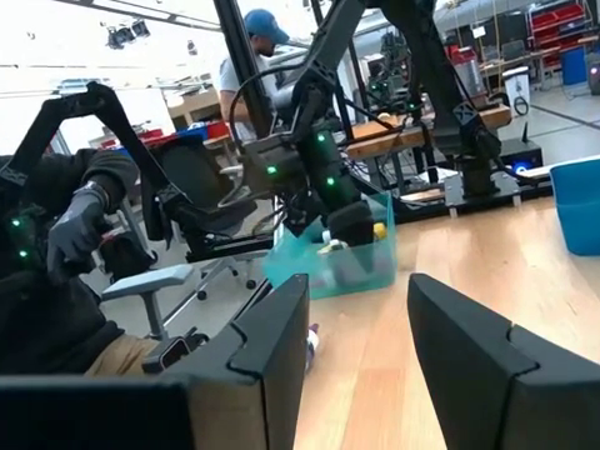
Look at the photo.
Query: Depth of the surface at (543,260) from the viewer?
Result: about 18.8 in
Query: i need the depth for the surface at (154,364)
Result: about 17.2 in
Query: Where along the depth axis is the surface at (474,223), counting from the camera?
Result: about 25.7 in
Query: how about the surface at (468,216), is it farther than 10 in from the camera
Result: yes
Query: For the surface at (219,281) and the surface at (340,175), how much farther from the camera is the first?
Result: about 106.8 in
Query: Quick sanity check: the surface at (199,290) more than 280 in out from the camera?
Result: no
